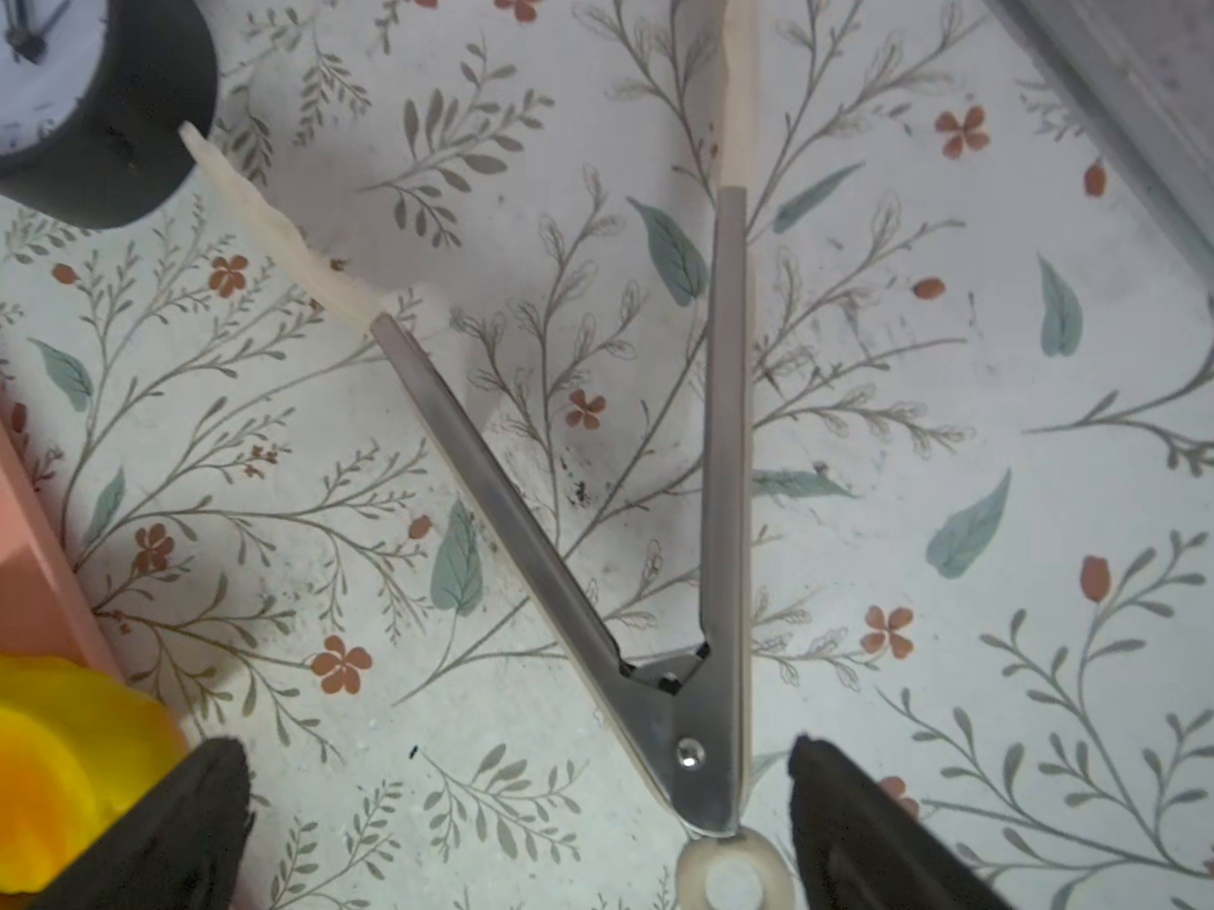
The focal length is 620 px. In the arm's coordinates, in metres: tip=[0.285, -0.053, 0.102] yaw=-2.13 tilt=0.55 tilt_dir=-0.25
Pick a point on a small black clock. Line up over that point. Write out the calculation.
Small black clock: at (46, 56)
Going straight down, the gripper lands at: (555, 661)
Gap right in the picture ≈ -0.157 m
Gap up in the picture ≈ 0.160 m
Picture right, in the arm's axes = (cos(yaw), sin(yaw)) = (cos(-2.13), sin(-2.13)) = (-0.531, -0.848)
Picture up, in the arm's axes = (-sin(yaw), cos(yaw)) = (0.848, -0.531)
Move = gap right × picture right + gap up × picture up = -0.157 × (-0.531, -0.848) + 0.160 × (0.848, -0.531) = (0.219, 0.048) m
New position = tip + move = (0.285, -0.053) + (0.219, 0.048) = (0.504, -0.005) m
Distance to move = √(0.219² + 0.048²) = 0.224 m
Lined up before moving (within 0.02 m)? 0.224 ≥ 0.02, so no
